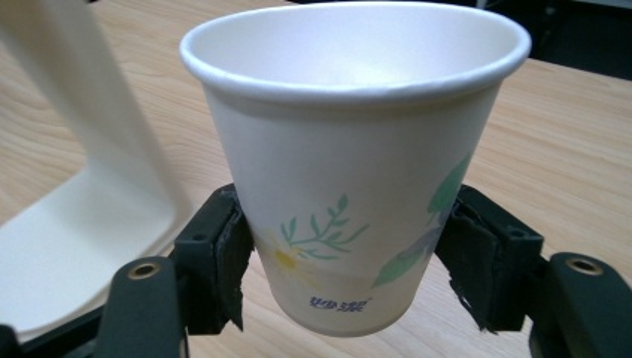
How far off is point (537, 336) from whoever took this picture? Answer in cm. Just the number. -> 6.7
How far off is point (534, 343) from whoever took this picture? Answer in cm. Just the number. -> 6.8
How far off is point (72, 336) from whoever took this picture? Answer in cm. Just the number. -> 6.0
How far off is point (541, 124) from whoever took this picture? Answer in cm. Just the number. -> 29.6
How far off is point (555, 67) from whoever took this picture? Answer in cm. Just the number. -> 35.8
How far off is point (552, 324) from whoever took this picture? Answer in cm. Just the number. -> 6.3
